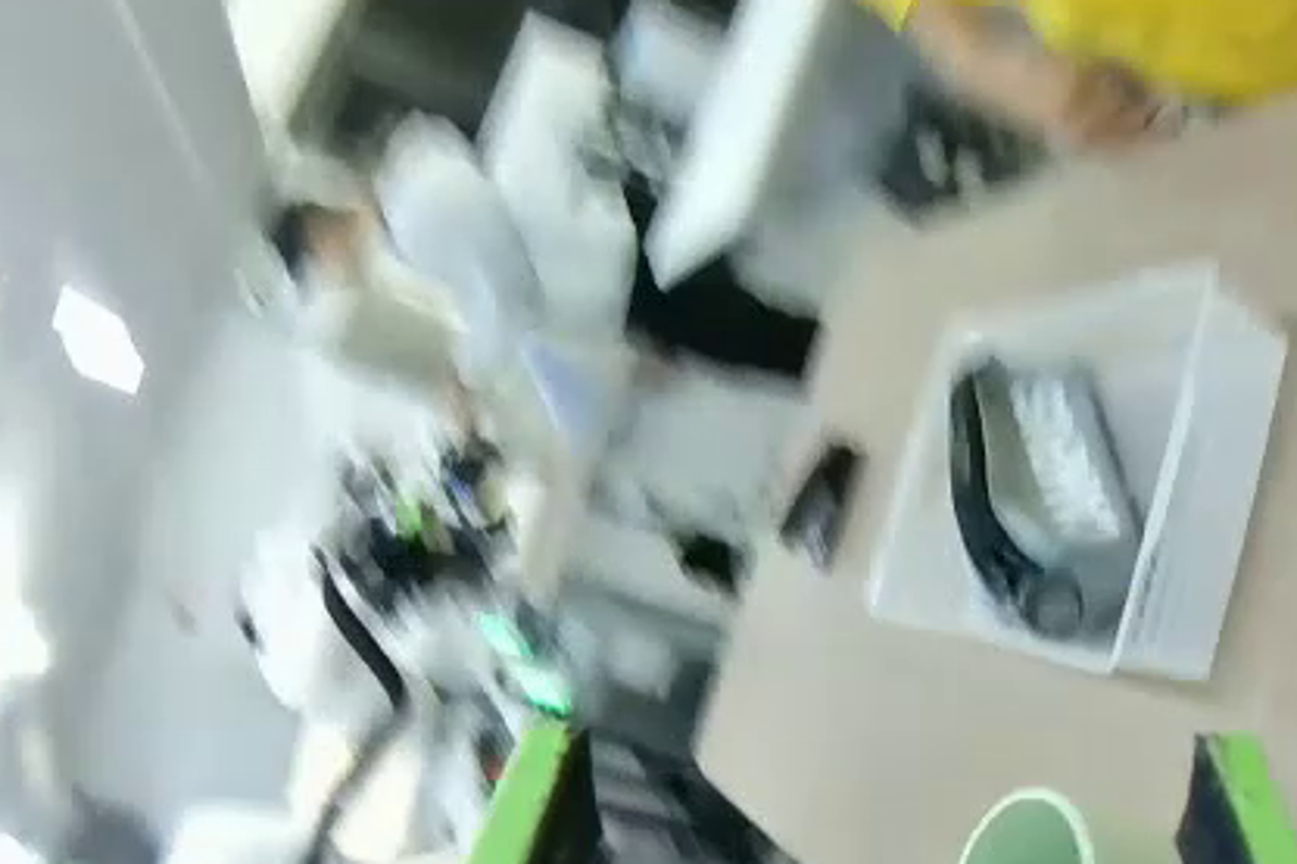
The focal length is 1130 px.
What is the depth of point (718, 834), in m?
2.545
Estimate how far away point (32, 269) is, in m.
2.878
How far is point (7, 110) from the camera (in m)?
2.353
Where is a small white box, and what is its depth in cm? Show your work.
Pixel: (1136, 335)
Edge pixels: (1033, 654), (1127, 278)
Size in pixels = sqrt((1127 - 1033)^2 + (654 - 278)^2) = 388 px
Real size: about 22.0 cm
Distance = focal length * real size / size in pixels = 1130 * 22.0 / 388 = 64.1 cm
